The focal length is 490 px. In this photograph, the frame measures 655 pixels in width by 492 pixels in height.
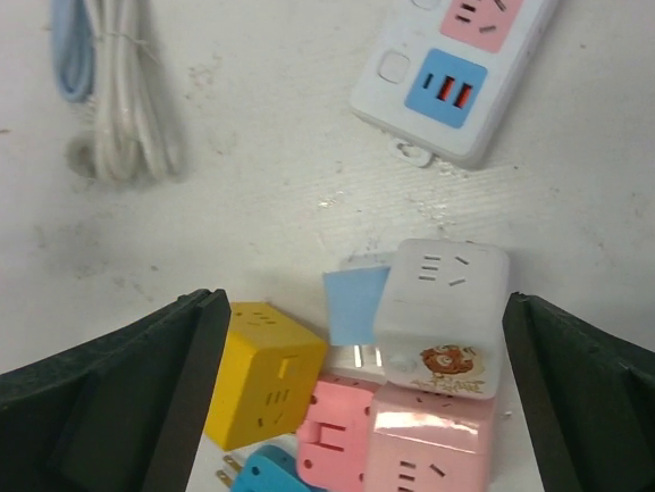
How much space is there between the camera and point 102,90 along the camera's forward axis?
349mm

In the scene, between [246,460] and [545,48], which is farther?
[246,460]

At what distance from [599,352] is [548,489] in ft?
0.14

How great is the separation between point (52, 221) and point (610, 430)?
0.42 metres

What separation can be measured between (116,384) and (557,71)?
0.858 ft

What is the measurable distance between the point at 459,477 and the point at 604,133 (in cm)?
19.0

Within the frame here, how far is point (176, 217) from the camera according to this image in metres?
0.36

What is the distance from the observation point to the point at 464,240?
278 millimetres

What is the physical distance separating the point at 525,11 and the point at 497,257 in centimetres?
12.4

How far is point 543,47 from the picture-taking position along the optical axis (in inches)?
10.20

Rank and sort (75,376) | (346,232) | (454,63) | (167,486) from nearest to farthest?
(75,376)
(167,486)
(454,63)
(346,232)

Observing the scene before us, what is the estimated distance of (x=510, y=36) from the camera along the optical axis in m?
0.24

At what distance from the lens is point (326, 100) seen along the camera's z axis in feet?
1.02

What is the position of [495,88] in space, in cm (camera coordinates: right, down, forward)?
(8.5, -8.0, 24.1)

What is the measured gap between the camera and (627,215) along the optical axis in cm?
24.4

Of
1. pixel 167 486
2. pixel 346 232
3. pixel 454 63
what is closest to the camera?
pixel 167 486

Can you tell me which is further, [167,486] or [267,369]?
[267,369]

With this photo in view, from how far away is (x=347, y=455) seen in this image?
292 mm

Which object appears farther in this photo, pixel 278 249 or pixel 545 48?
pixel 278 249

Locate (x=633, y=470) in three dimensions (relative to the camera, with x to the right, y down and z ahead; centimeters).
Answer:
(4.8, 3.6, 7.3)

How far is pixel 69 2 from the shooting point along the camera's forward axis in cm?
36.1

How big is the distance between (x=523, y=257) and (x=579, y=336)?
0.18 metres

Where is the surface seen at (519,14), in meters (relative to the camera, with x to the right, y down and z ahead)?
(0.096, -0.116, 0.236)
